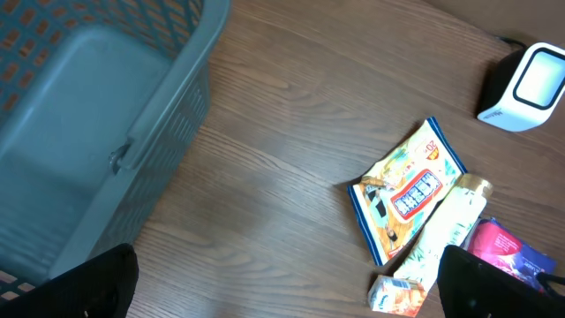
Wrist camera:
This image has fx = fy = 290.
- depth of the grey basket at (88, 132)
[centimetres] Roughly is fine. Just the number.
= 41
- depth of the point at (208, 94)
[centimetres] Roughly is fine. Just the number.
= 37
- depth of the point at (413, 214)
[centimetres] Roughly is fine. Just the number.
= 44
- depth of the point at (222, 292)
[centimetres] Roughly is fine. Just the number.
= 44
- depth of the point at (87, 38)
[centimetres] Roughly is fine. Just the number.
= 42
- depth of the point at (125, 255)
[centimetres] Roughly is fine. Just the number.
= 9
